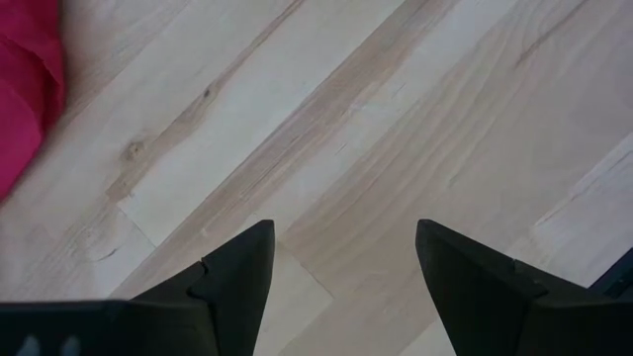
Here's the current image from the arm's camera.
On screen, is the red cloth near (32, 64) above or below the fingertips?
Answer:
above
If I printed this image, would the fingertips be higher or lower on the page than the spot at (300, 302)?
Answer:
higher
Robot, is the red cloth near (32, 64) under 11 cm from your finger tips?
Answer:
no
